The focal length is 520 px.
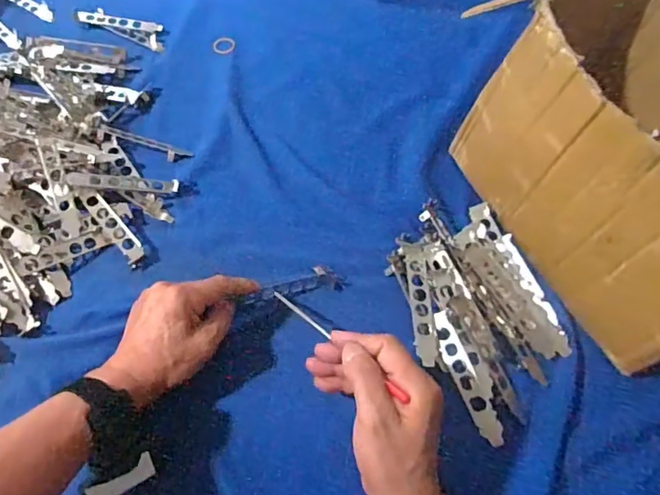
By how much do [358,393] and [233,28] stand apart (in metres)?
0.56

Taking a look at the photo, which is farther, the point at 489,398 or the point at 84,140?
the point at 84,140

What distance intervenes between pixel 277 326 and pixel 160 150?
25.6 cm

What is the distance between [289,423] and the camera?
0.45 meters

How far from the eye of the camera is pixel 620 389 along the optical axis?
0.53 meters

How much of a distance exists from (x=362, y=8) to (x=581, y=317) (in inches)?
20.15

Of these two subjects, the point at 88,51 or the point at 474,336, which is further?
the point at 88,51

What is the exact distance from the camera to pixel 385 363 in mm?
398

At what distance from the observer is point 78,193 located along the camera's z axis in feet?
1.67

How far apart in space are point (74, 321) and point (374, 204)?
0.34m

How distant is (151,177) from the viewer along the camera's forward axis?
55.9 centimetres

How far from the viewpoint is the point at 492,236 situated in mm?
585

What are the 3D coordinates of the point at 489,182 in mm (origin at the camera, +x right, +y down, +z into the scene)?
(161, -69, 590)

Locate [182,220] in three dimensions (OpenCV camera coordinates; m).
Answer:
(-0.160, -0.030, 0.539)

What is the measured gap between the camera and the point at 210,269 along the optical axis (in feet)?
1.69

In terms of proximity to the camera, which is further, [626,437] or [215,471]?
[626,437]

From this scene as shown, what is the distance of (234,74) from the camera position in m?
0.67

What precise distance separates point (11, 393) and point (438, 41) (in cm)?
67.1

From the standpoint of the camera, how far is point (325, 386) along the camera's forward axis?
0.44m

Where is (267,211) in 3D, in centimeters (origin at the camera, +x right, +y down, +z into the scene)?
(-7.1, -4.0, 56.0)

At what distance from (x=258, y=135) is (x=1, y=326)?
35.6cm

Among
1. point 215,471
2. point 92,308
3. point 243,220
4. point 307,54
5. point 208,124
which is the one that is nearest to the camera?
point 215,471

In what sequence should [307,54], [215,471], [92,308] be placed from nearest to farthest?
[215,471], [92,308], [307,54]
